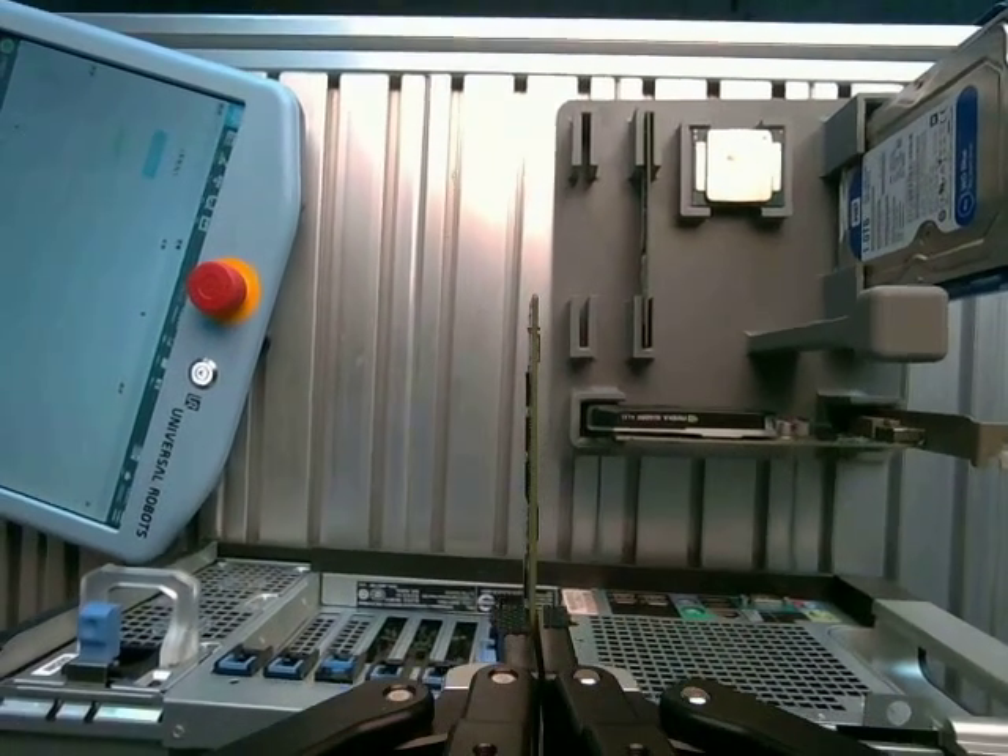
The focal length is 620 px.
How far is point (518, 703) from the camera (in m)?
0.098
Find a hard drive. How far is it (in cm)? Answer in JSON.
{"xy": [930, 174], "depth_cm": 28.2}
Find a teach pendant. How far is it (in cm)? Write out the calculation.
Position in the image: (126, 284)
Endpoints: (151, 44), (151, 558)
Size in pixels = 558 - 44 = 514 px
Physical size ≈ 30.0 cm
Depth = focal length × physical size / size in pixels = 620 × 30.0 / 514 = 36.2 cm
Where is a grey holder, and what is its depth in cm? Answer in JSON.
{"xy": [709, 347], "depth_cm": 37.3}
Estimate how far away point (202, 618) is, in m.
0.301
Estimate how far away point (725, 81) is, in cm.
38.2
